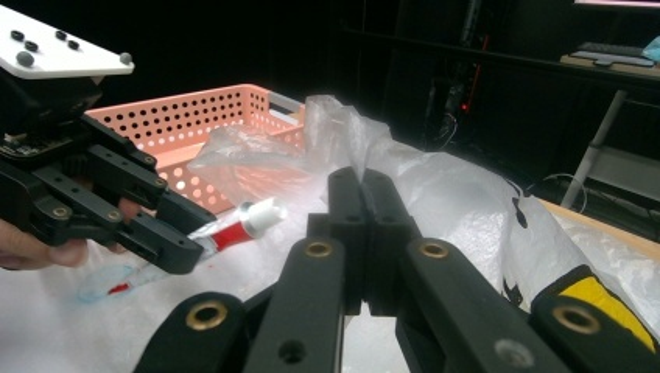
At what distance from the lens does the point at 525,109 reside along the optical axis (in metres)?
1.60

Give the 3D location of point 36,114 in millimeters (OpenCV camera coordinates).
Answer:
(-145, -36, 167)

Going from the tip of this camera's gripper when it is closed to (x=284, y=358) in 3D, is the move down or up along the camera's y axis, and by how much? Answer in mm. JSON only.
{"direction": "down", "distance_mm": 18}

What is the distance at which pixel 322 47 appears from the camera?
1309 mm

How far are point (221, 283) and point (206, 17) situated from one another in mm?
908

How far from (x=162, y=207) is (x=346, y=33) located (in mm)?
1264

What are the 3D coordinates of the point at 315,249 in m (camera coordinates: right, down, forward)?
(-0.003, 0.014, 0.073)

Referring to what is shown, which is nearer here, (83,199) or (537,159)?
(83,199)

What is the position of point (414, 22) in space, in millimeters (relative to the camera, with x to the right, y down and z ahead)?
(371, -712, 1462)

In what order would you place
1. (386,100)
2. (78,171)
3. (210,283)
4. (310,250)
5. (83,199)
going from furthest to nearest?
(386,100), (210,283), (78,171), (83,199), (310,250)

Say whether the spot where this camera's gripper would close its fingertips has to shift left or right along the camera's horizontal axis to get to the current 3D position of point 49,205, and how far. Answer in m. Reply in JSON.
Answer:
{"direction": "left", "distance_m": 0.142}

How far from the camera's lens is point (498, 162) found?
1.76m

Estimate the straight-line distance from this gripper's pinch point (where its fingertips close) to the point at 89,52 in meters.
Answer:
0.17

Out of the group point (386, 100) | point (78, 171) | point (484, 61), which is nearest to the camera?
point (78, 171)

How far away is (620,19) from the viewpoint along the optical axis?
1352mm

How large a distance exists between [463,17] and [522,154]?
0.74 m

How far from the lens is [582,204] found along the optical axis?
1.43 metres

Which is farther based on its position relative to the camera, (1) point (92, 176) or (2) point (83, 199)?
(1) point (92, 176)

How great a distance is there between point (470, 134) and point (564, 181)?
553 millimetres

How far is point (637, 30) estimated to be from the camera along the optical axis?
4.329 ft

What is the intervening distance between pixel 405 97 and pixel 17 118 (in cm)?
155.5

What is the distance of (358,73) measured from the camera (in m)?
1.44

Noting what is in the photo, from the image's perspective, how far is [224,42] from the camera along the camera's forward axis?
1035 millimetres

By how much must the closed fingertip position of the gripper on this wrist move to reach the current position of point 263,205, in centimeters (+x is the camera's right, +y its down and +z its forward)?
(-4.3, 0.4, 6.5)

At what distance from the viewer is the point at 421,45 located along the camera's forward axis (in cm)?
116.3

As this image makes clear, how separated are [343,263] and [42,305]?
12.80 inches

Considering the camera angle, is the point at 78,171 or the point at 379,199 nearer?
the point at 379,199
